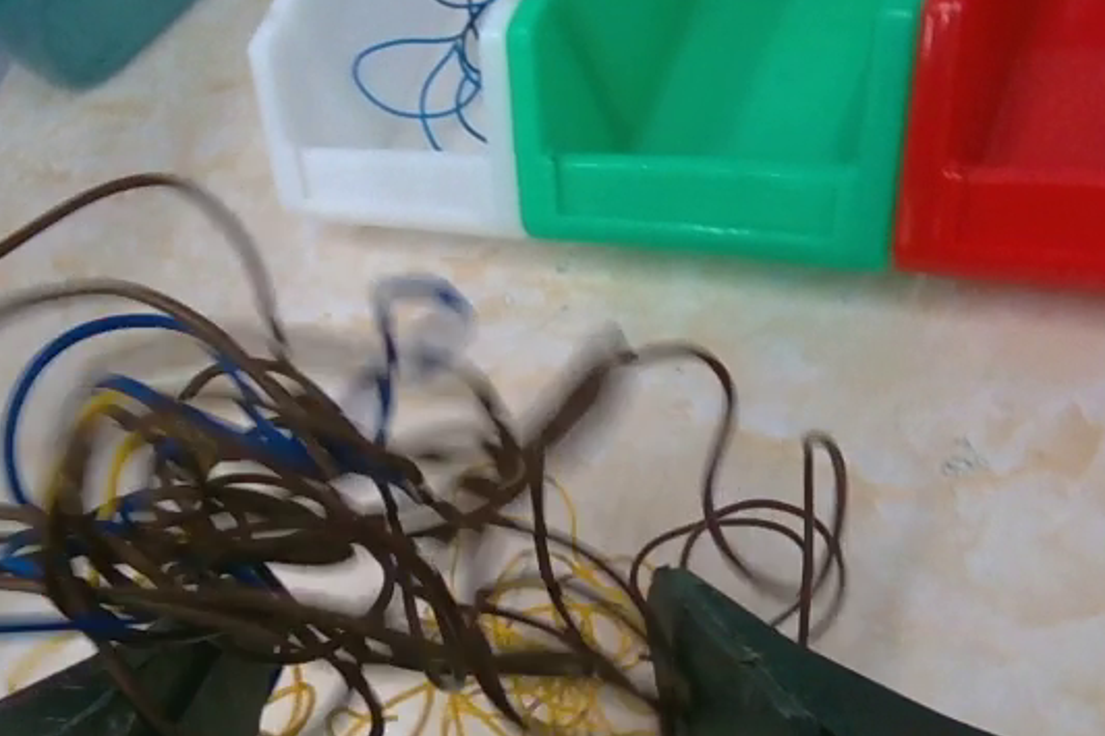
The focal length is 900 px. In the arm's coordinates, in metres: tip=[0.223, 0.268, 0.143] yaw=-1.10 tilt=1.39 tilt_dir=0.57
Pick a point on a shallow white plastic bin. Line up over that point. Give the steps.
Shallow white plastic bin: at (363, 175)
Going straight down, the gripper lands at: (681, 733)
Gap right in the picture ≈ -0.088 m
Gap up in the picture ≈ 0.208 m
Picture right, in the arm's axes = (cos(yaw), sin(yaw)) = (cos(-1.10), sin(-1.10)) = (0.454, -0.891)
Picture up, in the arm's axes = (-sin(yaw), cos(yaw)) = (0.891, 0.454)
Move = gap right * picture right + gap up * picture up = -0.088 * (0.454, -0.891) + 0.208 * (0.891, 0.454) = (0.145, 0.173) m
New position = tip + move = (0.223, 0.268) + (0.145, 0.173) = (0.368, 0.441) m
Distance to move = sqrt(0.145^2 + 0.173^2) = 0.226 m
Lined up to begin with (within 0.02 m)? 0.226 >= 0.02, so no
